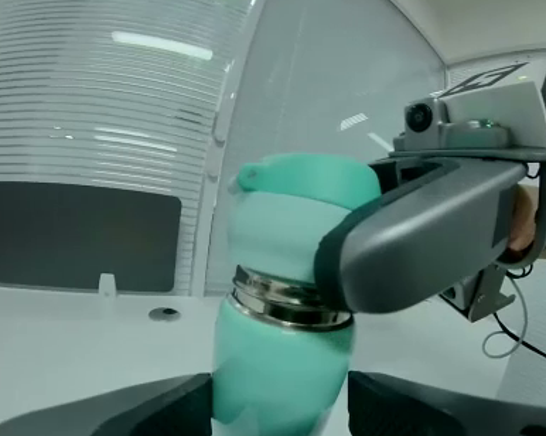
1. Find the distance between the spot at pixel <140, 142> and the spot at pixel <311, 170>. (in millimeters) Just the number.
583
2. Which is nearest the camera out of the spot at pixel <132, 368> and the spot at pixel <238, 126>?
spot at pixel <132, 368>
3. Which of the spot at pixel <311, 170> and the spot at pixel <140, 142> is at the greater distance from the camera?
spot at pixel <140, 142>
